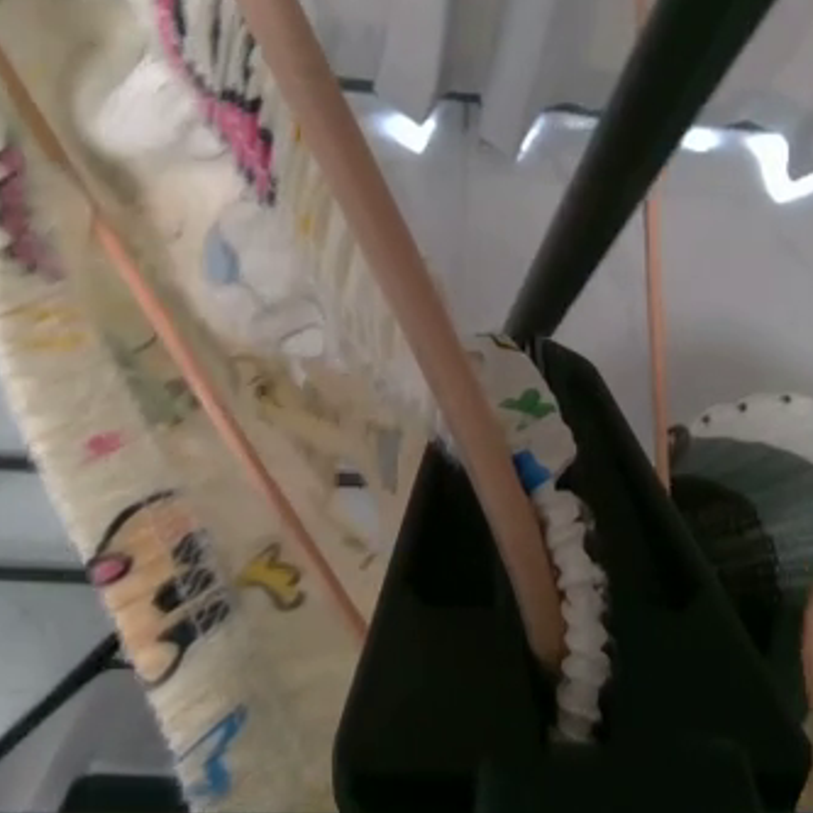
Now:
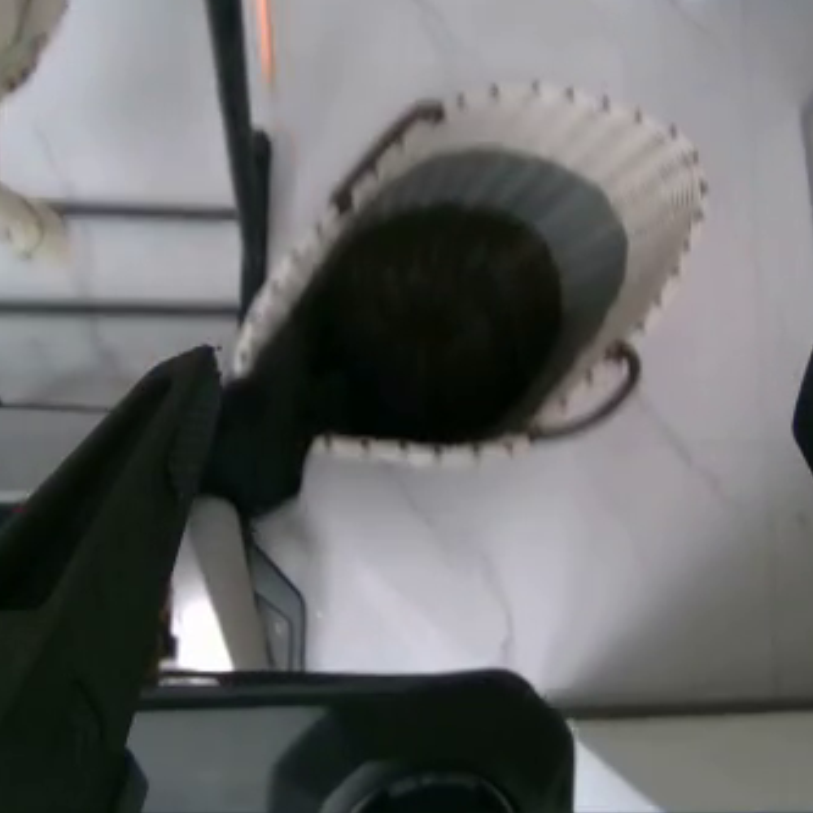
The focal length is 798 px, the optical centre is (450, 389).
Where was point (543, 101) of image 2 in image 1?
[795, 411]
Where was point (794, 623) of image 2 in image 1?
out of view
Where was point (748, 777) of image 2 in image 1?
out of view
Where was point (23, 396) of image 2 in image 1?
hidden
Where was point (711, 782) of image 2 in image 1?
out of view
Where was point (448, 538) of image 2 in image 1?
out of view
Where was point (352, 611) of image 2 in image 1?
out of view
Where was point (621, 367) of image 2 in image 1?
out of view
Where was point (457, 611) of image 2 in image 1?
out of view
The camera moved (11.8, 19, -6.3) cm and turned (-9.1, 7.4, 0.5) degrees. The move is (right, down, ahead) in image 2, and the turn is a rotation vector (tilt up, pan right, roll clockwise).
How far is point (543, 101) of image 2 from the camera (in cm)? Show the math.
Same point in image 1: (795, 411)
Lens distortion: small
With the camera's turn undone = (795, 411) rotated by (9.1, -7.4, -0.5) degrees = (680, 283)
Parallax in y = 283 - 101 = 182 px
Pixels from centre = 283 - 389 = -106 px
Depth = (focal length * move down - pixels from centre * move ahead) / parallax = (798 * 19 - (-106) * (-6.3)) / 182 = (15162 - 667.8) / 182 = 14494.2 / 182 = 79.6 cm
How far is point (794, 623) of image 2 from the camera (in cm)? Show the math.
Same point in image 1: out of view, so can't triangulate
Depth by eye ~ 126.9 cm
